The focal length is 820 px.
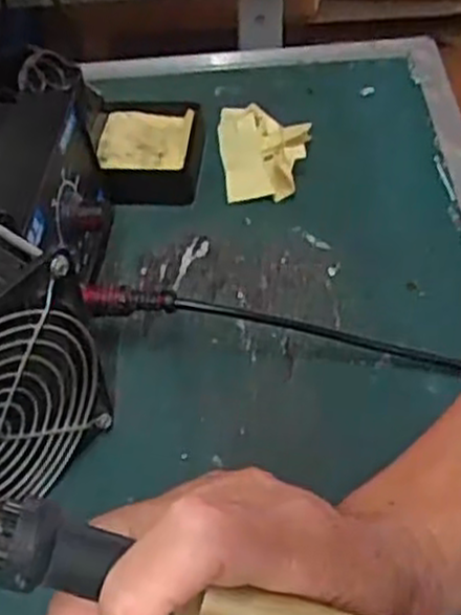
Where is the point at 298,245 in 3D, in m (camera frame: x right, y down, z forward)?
(0.037, -0.035, 0.464)

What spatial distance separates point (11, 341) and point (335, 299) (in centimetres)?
19.5

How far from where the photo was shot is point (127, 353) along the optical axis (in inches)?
16.42

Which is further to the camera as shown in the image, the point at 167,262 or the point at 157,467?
the point at 167,262

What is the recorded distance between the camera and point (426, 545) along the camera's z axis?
0.27m

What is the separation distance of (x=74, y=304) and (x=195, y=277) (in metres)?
0.13

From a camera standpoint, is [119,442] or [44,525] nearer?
[44,525]

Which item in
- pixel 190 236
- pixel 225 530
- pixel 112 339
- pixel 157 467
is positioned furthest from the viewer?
pixel 190 236

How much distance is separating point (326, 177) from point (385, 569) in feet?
0.99

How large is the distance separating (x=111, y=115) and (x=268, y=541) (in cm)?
36.6

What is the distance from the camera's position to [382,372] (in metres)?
0.40

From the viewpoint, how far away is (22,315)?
0.29 metres

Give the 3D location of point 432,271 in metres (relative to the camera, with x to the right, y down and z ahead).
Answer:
(0.106, -0.019, 0.446)

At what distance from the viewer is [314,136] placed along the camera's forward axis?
51.5 cm

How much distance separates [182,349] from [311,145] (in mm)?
169

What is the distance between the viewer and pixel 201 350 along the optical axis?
418mm

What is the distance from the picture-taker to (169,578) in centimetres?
18.9

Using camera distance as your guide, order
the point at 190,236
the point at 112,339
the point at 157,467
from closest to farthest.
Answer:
the point at 157,467 → the point at 112,339 → the point at 190,236

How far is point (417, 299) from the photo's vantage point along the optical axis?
1.419 ft

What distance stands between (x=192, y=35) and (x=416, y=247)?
464 mm

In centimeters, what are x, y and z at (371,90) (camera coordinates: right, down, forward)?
(9.3, -14.5, 55.5)

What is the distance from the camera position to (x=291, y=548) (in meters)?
0.21

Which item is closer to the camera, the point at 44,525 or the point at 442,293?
the point at 44,525
